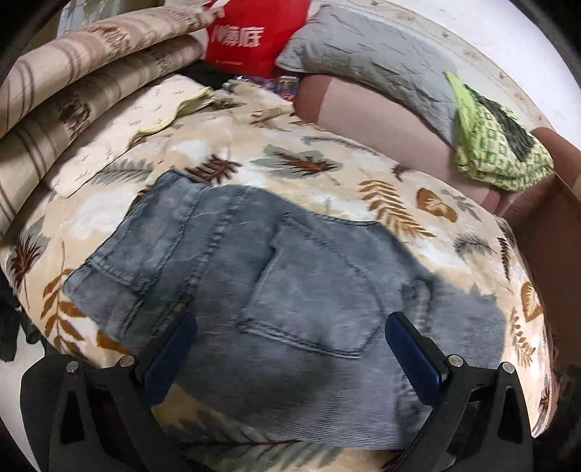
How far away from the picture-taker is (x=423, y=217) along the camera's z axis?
1.223ft

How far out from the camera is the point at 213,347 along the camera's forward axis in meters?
0.139

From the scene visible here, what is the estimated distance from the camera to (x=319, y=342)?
167mm

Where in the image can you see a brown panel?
(551, 236)

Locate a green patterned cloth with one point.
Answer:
[498,152]

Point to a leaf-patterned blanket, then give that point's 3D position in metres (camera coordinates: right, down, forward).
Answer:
[362,162], at (0.162, -0.192, 0.452)

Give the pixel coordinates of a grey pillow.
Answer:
[362,54]

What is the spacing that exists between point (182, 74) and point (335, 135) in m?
0.475

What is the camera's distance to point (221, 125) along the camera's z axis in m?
0.329

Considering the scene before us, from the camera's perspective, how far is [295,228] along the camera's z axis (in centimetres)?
21.6

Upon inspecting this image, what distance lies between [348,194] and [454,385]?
1.079ft

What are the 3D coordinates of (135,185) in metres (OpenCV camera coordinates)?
(-0.207, -0.085, 0.239)

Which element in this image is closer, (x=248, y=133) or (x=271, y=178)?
(x=271, y=178)

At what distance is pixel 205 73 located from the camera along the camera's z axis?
0.494m

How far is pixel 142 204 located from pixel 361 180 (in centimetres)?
36.1

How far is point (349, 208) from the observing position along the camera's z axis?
31.9 centimetres

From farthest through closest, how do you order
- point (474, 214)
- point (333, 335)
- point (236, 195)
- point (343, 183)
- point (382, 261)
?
point (474, 214), point (343, 183), point (382, 261), point (236, 195), point (333, 335)

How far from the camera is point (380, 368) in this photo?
16.3 cm

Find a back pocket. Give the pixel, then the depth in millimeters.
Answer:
(316, 291), 198 millimeters

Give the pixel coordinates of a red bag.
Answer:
(254, 32)

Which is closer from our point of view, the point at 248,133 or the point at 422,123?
the point at 248,133

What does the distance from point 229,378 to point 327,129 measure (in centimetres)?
67.0

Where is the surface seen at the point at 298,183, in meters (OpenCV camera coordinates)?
(0.013, -0.098, 0.326)
